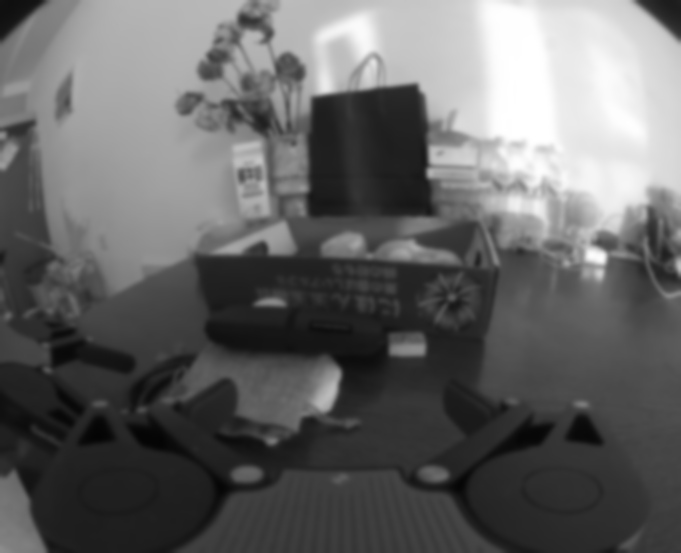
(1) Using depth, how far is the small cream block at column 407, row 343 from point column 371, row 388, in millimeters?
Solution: approx. 53 mm
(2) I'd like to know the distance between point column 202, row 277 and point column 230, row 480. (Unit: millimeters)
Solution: approx. 345 mm
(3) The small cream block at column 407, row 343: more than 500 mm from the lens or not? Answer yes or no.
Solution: no
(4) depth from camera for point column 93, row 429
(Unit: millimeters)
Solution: approx. 63 mm
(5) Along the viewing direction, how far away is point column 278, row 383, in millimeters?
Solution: approx. 206 mm
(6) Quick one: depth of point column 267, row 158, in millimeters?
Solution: approx. 680 mm
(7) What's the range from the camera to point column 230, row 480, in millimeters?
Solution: approx. 53 mm
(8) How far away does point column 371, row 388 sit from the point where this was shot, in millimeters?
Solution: approx. 231 mm
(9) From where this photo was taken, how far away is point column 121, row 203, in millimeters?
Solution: approx. 1156 mm
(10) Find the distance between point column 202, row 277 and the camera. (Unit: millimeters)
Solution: approx. 357 mm
